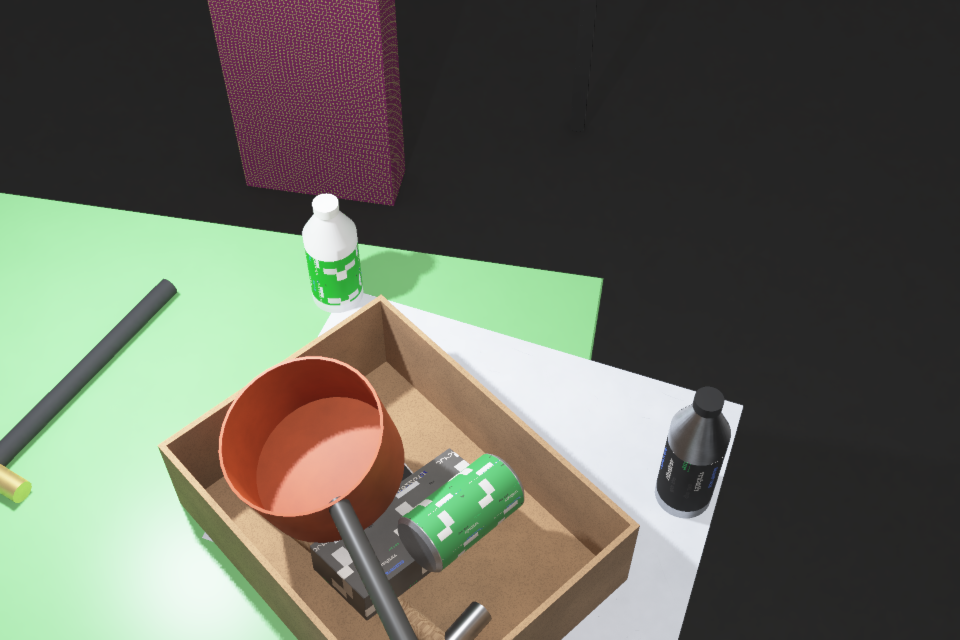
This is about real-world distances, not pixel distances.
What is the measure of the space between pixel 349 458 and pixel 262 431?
0.10 meters

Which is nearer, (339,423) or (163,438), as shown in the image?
(339,423)

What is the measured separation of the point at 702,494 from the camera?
1257 millimetres

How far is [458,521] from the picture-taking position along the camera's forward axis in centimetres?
114.7

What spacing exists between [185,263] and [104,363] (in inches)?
7.27

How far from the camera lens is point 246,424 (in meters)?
1.22

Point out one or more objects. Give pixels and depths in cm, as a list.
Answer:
- pot (315,460): 124.2 cm

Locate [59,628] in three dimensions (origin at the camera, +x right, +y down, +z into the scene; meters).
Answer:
(-0.436, 0.320, 1.212)

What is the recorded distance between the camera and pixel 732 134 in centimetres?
295.3

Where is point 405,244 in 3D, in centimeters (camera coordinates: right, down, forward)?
(-17.3, -17.5, 271.6)

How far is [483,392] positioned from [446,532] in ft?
0.58

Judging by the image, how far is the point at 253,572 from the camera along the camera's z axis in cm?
118.8

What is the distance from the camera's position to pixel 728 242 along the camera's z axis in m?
2.73

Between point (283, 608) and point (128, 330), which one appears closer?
point (283, 608)

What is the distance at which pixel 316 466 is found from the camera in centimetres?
123.8

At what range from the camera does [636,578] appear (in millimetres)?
1250

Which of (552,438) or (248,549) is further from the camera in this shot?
(552,438)

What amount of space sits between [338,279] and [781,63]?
206.4 cm
